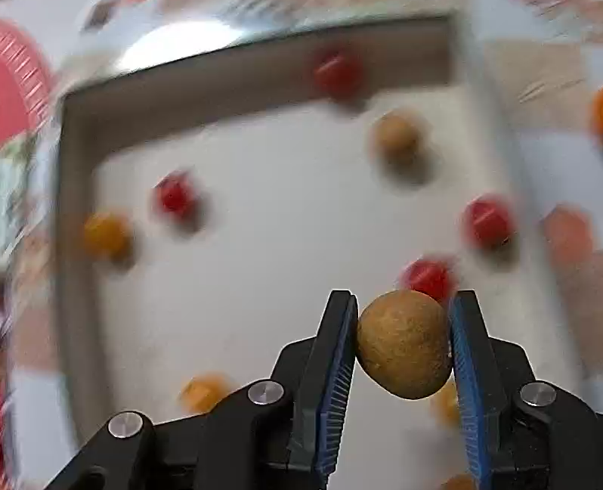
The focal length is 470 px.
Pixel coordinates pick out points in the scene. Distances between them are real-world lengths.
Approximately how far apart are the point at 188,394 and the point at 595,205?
21.5cm

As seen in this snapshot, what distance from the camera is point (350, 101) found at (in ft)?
0.750

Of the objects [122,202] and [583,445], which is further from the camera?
[122,202]

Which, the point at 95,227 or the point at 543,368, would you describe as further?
the point at 95,227

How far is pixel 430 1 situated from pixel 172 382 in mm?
249

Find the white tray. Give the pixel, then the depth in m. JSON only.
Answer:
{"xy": [279, 138], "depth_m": 0.228}

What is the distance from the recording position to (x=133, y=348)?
0.211 metres

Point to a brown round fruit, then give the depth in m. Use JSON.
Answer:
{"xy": [403, 343], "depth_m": 0.102}

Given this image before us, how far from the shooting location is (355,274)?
0.208 meters

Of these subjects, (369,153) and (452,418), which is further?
(369,153)

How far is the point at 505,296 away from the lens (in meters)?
0.197

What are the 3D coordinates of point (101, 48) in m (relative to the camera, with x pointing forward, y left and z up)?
(0.259, 0.133, 0.117)

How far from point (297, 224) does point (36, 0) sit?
1269 millimetres

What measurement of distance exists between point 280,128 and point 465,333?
0.162 metres

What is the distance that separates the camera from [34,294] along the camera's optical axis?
0.228 m

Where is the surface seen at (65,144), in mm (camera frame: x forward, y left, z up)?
(211, 122, 45)

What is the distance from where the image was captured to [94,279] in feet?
0.716

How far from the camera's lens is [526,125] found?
0.218m

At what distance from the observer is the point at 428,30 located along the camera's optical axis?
0.207m
